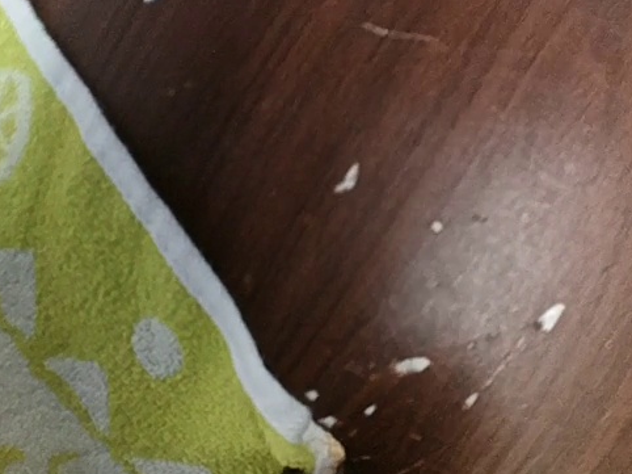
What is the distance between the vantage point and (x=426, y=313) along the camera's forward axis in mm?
88

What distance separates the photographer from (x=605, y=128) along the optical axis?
0.08 metres

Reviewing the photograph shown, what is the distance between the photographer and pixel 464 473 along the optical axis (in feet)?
0.29

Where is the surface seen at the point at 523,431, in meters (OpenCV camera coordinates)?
(0.048, 0.045, 0.088)

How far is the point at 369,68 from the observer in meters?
0.09

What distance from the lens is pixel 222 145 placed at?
0.09 meters

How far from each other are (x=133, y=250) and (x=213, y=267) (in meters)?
0.02

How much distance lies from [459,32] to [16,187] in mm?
107

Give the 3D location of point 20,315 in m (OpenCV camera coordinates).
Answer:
(-0.072, 0.019, 0.090)

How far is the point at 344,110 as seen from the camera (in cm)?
8.7

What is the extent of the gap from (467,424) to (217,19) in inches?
4.17

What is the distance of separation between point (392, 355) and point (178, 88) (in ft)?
0.24

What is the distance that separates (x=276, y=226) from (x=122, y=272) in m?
0.04

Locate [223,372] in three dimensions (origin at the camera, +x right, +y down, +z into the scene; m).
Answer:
(-0.020, 0.029, 0.091)

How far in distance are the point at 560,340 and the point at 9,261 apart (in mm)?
130

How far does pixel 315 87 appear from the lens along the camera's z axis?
87 mm

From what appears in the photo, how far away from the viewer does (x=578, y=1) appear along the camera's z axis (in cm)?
8.0

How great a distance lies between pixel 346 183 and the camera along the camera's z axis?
0.288 feet
